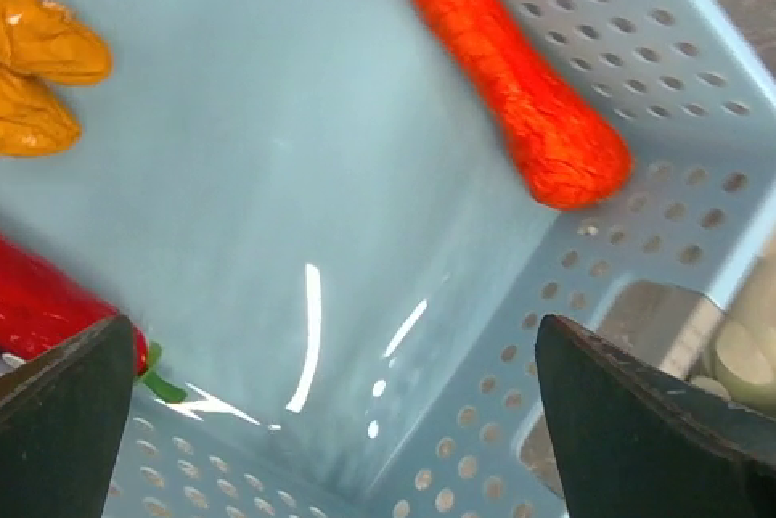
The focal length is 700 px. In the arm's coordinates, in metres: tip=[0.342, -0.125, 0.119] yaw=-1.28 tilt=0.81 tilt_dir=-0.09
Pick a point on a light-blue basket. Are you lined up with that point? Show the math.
Light-blue basket: at (283, 201)
Going straight down, the gripper lands at: (229, 262)
Offset right in the image ~ 0.020 m
Offset up in the image ~ 0.021 m
Image right, in the arm's axes = (cos(yaw), sin(yaw)) = (cos(-1.28), sin(-1.28)) = (0.287, -0.958)
Image up, in the arm's axes = (-sin(yaw), cos(yaw)) = (0.958, 0.287)
Move = offset right * image right + offset up * image up = 0.020 * (0.287, -0.958) + 0.021 * (0.958, 0.287) = (0.026, -0.013) m
New position = tip + move = (0.342, -0.125) + (0.026, -0.013) = (0.368, -0.138) m
Length of the move = sqrt(0.026**2 + (-0.013)**2) = 0.029 m
Lined up (within 0.02 m)? 0.029 >= 0.02, so no
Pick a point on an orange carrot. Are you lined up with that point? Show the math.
Orange carrot: at (571, 156)
Going straight down, the gripper lands at: (229, 262)
Offset right in the image ~ 0.119 m
Offset up in the image ~ 0.036 m
Image right, in the arm's axes = (cos(yaw), sin(yaw)) = (cos(-1.28), sin(-1.28)) = (0.287, -0.958)
Image up, in the arm's axes = (-sin(yaw), cos(yaw)) = (0.958, 0.287)
Move = offset right * image right + offset up * image up = 0.119 * (0.287, -0.958) + 0.036 * (0.958, 0.287) = (0.069, -0.104) m
New position = tip + move = (0.342, -0.125) + (0.069, -0.104) = (0.411, -0.229) m
Length of the move = sqrt(0.069**2 + (-0.104)**2) = 0.125 m
Lined up (within 0.02 m)? 0.125 >= 0.02, so no
